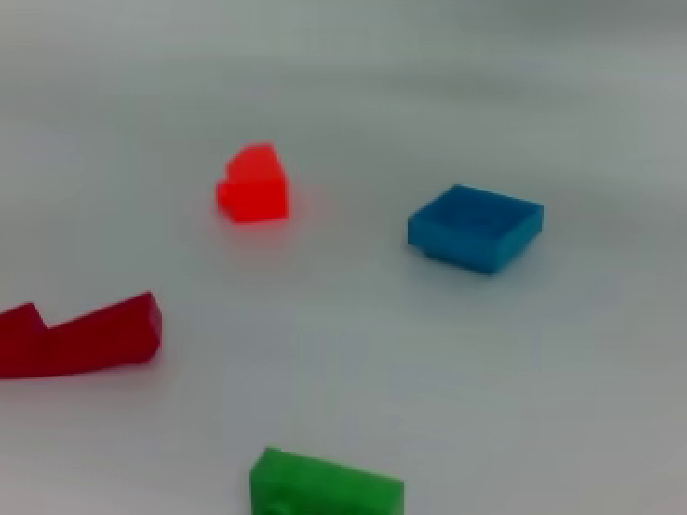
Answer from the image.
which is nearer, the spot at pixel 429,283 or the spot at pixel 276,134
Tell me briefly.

The spot at pixel 429,283 is nearer the lens.

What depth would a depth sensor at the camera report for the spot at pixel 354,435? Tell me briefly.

That's 27.8 cm.

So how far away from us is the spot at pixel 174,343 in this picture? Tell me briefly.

Its depth is about 31.6 cm.

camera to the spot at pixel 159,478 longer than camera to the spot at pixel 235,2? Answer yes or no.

no

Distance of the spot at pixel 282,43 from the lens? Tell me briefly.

Approximately 56.2 cm.

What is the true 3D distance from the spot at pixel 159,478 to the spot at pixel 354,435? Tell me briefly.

Looks like 4.8 cm.

